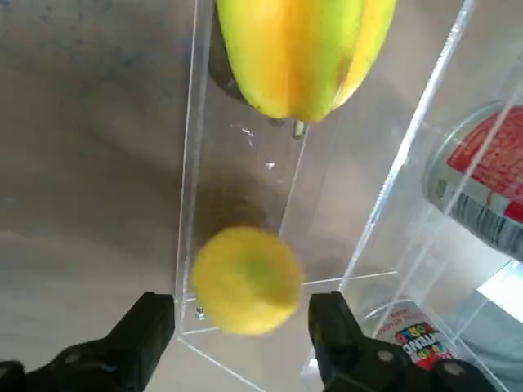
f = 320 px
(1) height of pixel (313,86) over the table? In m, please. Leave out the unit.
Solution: 0.059
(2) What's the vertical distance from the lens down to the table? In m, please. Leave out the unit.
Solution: 0.166
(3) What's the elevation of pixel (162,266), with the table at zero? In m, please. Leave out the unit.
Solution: 0.000
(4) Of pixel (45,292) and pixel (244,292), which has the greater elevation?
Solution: pixel (244,292)
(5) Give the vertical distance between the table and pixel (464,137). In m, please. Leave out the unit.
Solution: 0.084
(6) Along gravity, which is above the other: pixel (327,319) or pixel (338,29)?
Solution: pixel (327,319)
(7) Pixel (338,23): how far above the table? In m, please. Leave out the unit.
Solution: 0.067
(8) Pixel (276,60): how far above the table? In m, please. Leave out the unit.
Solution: 0.052
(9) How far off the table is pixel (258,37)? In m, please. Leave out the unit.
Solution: 0.050
